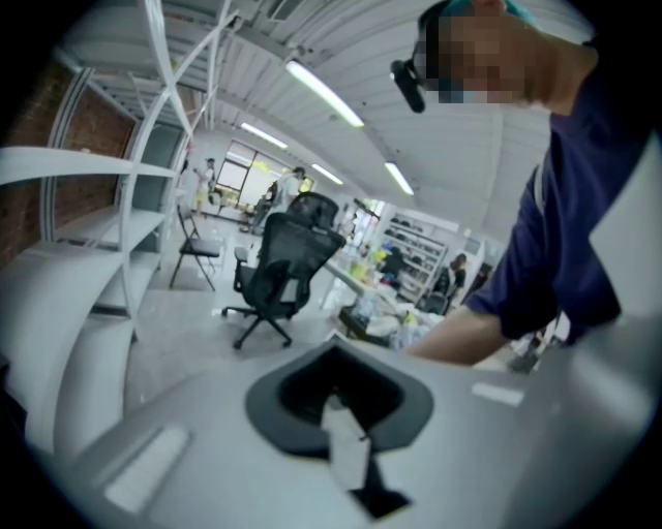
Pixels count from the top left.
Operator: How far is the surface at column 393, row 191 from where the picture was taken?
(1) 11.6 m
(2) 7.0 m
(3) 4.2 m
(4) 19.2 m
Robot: 3
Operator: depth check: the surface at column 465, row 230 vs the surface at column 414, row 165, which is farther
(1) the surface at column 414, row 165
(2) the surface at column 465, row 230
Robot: 2
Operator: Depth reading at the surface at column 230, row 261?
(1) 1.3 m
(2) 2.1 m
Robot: 2
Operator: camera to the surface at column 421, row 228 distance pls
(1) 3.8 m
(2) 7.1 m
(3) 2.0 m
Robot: 1
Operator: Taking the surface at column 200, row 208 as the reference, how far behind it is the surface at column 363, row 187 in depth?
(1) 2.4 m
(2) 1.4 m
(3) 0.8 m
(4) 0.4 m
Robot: 2
